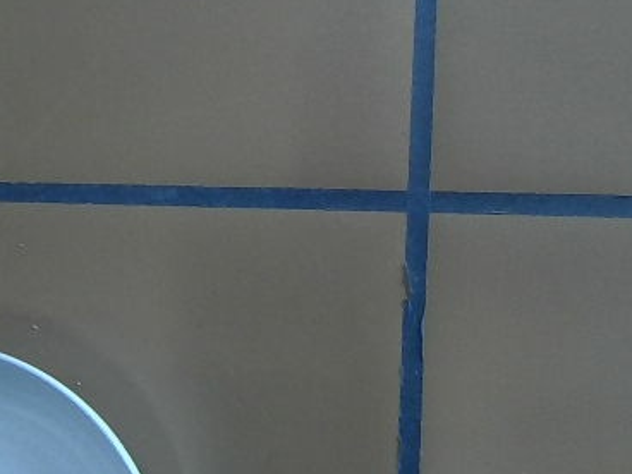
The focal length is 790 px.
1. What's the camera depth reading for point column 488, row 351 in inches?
13.9 in
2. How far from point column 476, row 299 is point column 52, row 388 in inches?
7.7 in
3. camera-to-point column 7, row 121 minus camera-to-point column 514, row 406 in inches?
2.1 in
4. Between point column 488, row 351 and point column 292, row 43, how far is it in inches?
6.7 in
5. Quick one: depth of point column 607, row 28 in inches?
13.9 in
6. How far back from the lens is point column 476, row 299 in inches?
14.0 in
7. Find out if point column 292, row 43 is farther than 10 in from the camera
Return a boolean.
True
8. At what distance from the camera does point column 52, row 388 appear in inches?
14.3 in
